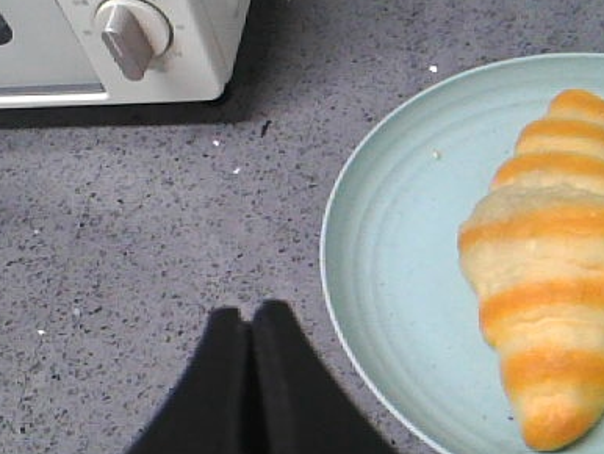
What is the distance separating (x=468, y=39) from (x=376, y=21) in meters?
0.06

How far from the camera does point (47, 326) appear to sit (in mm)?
357

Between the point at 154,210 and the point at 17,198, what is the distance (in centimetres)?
8.2

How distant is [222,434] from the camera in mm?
81

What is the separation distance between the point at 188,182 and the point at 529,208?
0.579 feet

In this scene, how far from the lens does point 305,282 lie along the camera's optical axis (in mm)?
345

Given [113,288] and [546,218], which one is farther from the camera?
[113,288]

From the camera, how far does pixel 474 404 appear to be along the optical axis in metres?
0.30

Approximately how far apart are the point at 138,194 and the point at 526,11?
23.2cm

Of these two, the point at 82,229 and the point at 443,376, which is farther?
the point at 82,229

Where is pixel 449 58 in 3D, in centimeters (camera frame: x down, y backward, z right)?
(-9.0, -40.9, 7.9)

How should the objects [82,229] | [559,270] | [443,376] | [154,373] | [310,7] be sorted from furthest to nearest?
[310,7], [82,229], [154,373], [443,376], [559,270]

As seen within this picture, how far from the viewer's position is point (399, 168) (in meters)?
0.36

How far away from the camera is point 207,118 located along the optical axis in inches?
16.43

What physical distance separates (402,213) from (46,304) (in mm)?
173

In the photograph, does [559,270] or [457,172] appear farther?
[457,172]

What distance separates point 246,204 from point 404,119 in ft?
0.29

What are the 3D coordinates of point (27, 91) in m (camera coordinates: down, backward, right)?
(-0.072, -0.398, -0.147)

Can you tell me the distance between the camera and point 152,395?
32.8cm

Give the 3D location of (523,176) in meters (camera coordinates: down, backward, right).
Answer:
(-0.020, -0.305, 0.086)

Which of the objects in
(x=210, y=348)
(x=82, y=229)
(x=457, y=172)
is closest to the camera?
(x=210, y=348)

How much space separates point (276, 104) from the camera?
0.41 m

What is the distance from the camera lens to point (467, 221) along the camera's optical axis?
31.1 centimetres
